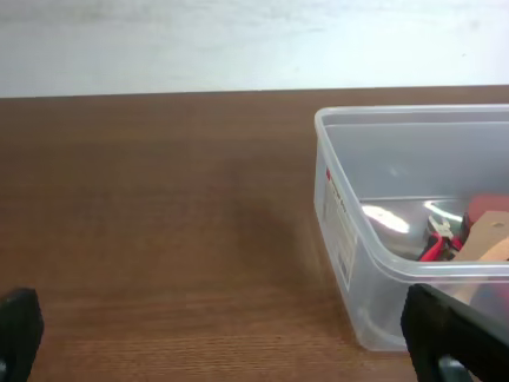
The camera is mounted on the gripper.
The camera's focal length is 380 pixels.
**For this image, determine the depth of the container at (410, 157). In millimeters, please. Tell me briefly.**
362 millimeters or so.

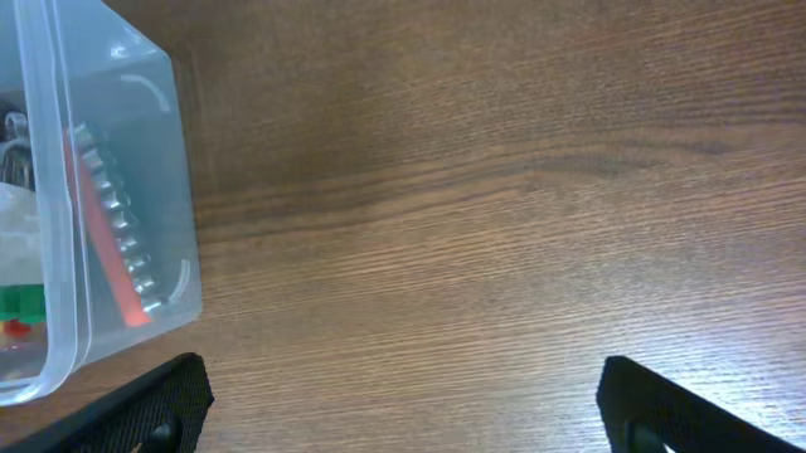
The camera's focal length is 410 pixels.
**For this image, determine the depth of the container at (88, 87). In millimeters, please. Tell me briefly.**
254 millimeters or so.

